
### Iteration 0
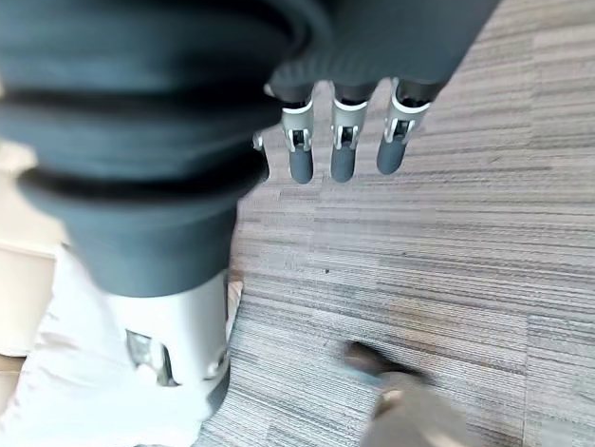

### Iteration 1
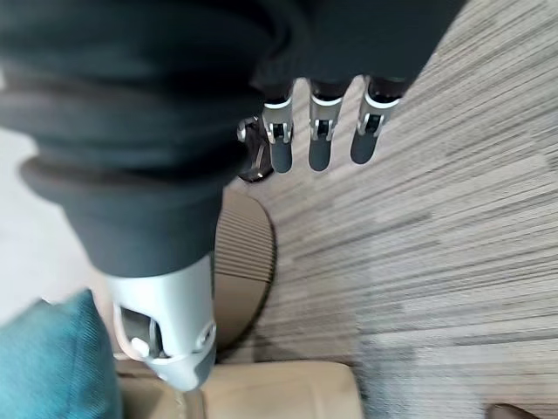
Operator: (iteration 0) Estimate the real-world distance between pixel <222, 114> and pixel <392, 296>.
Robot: Around 26.0 in.
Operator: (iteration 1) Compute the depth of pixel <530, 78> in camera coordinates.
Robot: Around 22.1 in.
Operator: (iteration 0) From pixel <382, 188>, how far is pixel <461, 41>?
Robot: Around 27.2 in.
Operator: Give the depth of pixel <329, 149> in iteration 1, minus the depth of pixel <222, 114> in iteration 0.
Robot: 4.8 in.
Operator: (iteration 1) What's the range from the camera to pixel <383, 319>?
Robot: Around 25.1 in.
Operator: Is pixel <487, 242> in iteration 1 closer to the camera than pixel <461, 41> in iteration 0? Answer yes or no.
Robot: No.
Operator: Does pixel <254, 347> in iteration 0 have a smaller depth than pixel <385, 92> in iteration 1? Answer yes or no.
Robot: No.
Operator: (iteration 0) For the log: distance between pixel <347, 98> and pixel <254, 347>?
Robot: Around 28.6 in.
